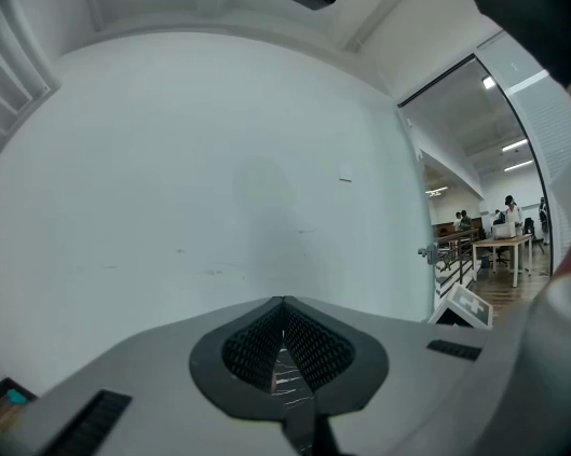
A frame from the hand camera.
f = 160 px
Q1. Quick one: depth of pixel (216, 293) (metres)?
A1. 0.558

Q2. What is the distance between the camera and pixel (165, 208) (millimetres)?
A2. 517

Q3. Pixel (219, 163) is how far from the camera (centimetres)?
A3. 60.4

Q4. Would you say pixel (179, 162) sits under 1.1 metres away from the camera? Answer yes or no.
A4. Yes

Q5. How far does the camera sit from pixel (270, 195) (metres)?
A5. 0.671

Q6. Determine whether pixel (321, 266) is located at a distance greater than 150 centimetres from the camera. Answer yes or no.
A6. No

